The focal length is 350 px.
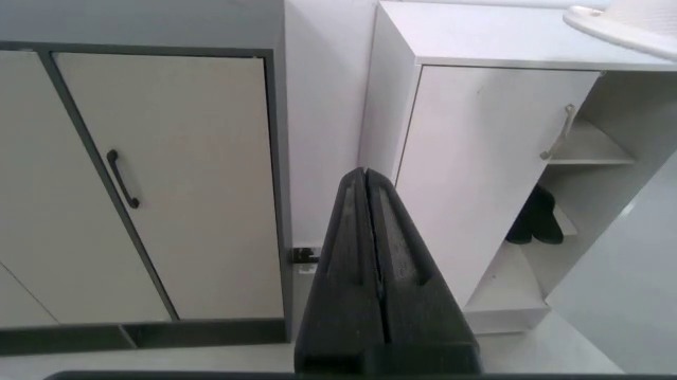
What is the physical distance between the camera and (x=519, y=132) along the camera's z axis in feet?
1.626

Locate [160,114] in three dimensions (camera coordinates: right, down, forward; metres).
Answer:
(-0.221, -0.093, 0.426)

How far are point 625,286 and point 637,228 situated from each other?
0.127 meters

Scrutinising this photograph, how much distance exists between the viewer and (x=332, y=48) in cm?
64.3

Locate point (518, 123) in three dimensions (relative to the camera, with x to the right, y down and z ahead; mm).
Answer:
(252, -93, 484)

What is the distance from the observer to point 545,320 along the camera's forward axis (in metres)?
0.959

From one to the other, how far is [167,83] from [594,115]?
80.4cm

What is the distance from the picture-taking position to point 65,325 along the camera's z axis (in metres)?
0.705

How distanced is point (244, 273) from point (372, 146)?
0.340 meters

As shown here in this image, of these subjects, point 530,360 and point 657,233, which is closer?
point 657,233

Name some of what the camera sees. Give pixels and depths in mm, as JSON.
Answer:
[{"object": "pale floor", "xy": [550, 351], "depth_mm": 900}]

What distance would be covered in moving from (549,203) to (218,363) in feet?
2.787

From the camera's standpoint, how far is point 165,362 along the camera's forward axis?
2.604 feet

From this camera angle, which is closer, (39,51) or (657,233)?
(39,51)

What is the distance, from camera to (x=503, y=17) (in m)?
0.566

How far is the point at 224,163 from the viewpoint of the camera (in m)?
0.480

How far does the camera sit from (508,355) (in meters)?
0.883

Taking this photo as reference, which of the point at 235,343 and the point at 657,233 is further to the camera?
the point at 235,343
